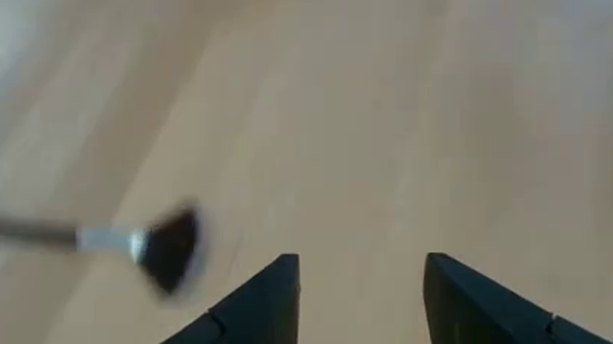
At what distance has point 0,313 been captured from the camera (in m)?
0.240

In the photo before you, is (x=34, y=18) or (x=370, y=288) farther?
(x=34, y=18)

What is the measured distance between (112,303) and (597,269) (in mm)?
231

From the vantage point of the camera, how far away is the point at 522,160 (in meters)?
0.246

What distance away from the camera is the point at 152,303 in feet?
0.764

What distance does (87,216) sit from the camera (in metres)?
0.264

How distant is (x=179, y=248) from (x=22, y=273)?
3.43 inches

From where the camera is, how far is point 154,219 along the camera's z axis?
0.257 m

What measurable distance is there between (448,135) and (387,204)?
0.174 feet

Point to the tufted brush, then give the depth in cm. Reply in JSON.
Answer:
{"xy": [130, 239], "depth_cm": 25.2}

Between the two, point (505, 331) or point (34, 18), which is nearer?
point (505, 331)

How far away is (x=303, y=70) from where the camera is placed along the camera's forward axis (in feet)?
0.970

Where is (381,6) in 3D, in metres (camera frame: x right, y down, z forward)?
(0.048, -0.107, 0.313)

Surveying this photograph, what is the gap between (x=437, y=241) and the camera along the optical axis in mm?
230

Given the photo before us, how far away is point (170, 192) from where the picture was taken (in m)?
0.264

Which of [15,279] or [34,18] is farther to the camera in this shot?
[34,18]

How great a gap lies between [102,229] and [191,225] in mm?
51

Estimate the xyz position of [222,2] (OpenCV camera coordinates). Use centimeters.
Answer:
(-5.9, -11.7, 33.6)
